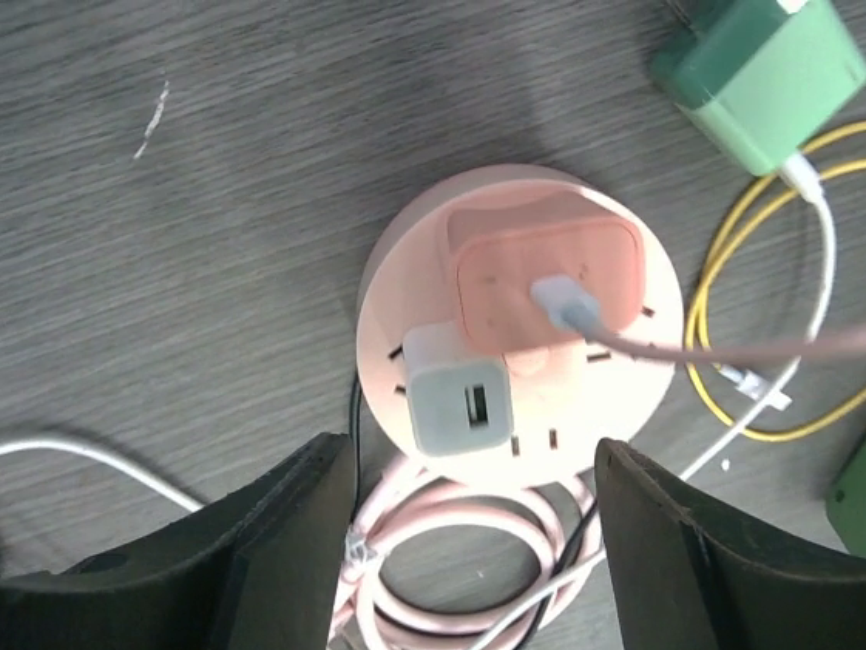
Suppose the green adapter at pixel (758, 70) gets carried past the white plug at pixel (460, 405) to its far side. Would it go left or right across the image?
left
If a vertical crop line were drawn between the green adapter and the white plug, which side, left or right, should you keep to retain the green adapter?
right
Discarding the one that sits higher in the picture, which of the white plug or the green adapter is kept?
the white plug
